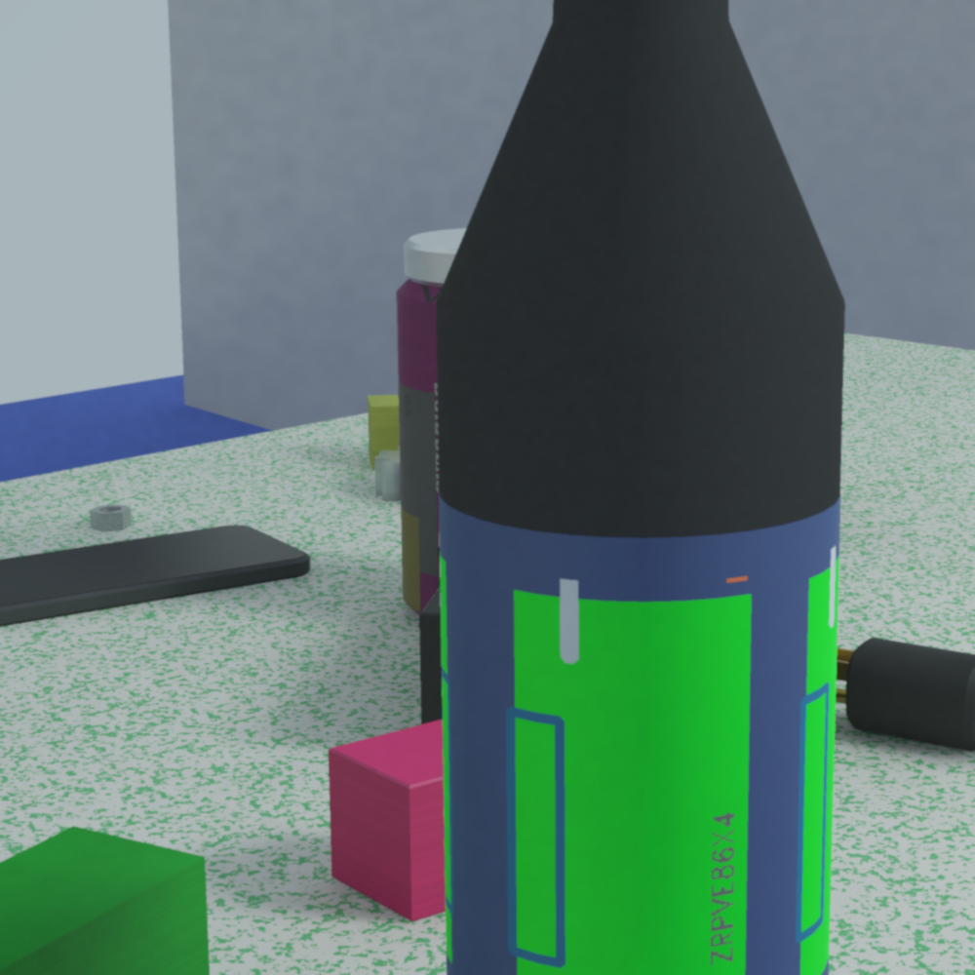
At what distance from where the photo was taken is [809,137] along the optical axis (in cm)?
398.2

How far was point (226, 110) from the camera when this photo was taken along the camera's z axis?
5582 mm

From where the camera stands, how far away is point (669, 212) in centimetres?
38.5

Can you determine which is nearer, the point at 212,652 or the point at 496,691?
the point at 496,691

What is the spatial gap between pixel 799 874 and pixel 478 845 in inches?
2.36

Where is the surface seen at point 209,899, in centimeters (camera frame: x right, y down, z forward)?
(-7.6, 11.2, 61.1)

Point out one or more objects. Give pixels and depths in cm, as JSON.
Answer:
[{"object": "nut", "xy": [110, 518], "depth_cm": 101.1}]

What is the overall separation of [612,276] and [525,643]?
0.068m

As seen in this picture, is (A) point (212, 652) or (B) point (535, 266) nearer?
(B) point (535, 266)

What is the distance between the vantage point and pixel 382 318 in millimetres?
5157

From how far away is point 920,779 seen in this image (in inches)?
27.35

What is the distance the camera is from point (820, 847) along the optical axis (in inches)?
16.68

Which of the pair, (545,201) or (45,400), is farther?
(45,400)

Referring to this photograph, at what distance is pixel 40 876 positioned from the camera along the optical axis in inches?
20.18

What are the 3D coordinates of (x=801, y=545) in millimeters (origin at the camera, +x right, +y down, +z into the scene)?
(56, 10, 402)

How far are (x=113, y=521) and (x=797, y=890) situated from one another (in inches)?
25.15

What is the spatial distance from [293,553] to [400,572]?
4.5 cm

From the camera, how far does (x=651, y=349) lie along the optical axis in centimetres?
38.2
